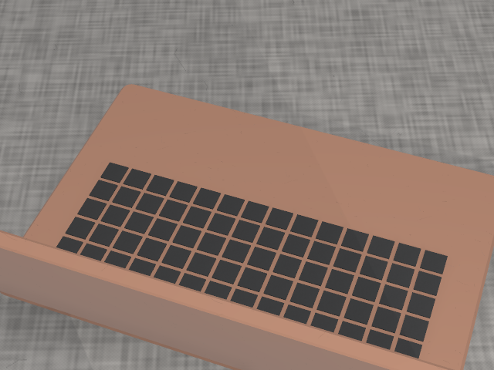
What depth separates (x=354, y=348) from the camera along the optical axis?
388 mm

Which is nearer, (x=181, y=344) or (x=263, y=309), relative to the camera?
(x=181, y=344)

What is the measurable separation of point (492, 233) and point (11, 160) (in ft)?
1.222

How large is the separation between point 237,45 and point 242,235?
8.74 inches

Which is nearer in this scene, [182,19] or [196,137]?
[196,137]

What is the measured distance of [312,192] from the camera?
68.1cm

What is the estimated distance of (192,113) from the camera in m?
0.737

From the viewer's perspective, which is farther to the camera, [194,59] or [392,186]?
[194,59]

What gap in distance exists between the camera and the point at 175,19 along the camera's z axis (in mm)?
833

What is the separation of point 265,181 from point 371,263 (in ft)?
0.349

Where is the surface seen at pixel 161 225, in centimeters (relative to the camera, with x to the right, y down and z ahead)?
(-6.2, 2.9, 66.1)

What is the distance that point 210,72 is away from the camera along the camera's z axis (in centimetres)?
78.6

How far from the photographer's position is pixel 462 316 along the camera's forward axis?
608 millimetres

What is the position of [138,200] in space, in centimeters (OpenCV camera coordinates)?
(-8.1, 1.2, 67.8)

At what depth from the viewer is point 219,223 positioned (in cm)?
66.2

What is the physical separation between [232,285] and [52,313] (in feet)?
0.413

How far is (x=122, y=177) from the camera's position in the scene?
2.270ft

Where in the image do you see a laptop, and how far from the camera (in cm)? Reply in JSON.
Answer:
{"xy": [258, 242], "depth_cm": 65.0}
